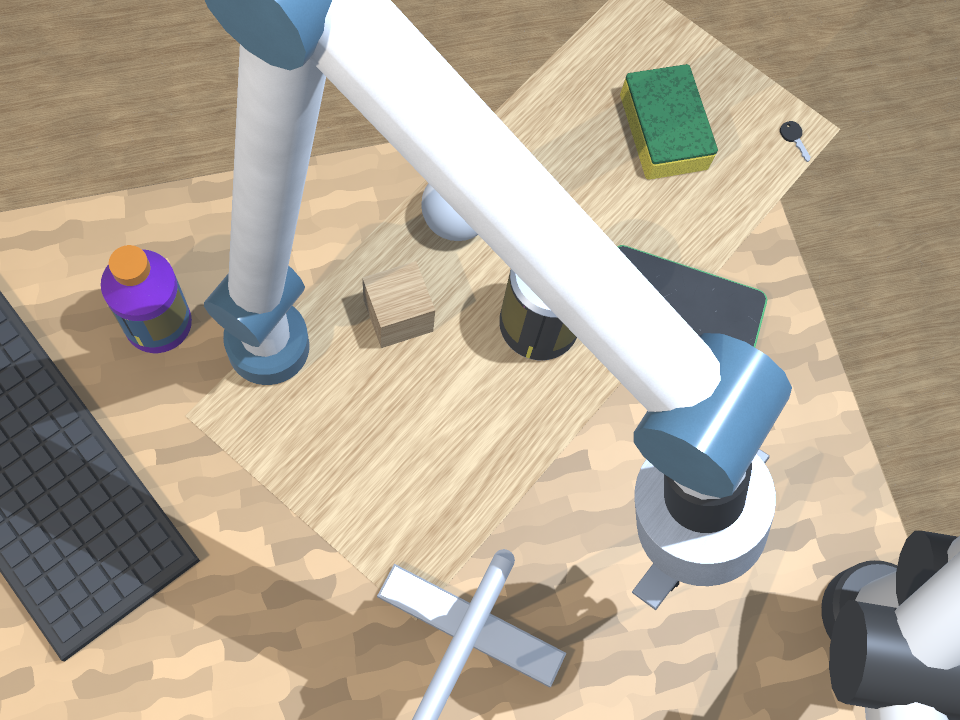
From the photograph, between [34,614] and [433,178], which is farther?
[34,614]

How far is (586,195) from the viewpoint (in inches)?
43.42

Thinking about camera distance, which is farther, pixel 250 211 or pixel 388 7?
pixel 250 211

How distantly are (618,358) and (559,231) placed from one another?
0.068 m

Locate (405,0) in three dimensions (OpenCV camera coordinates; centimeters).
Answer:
(-14.4, -69.4, 220.9)

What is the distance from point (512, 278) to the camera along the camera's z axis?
0.948 metres

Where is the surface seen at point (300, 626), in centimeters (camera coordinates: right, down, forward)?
(-14.8, 22.0, 94.3)

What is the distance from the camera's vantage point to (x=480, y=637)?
3.076 feet

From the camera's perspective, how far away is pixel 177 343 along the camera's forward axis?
101.5cm

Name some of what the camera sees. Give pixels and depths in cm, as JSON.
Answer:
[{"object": "key", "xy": [794, 136], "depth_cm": 114.0}, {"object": "bottle", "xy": [146, 299], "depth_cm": 92.9}]

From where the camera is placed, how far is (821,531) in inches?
39.52

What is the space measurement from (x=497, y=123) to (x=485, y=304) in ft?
1.824

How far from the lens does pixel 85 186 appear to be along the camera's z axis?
2.021 m

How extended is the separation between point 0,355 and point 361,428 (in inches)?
12.46

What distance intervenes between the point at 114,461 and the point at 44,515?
7.0 cm

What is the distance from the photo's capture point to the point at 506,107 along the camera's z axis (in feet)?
3.710

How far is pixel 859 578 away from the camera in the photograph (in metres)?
0.956

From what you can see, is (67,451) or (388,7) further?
(67,451)
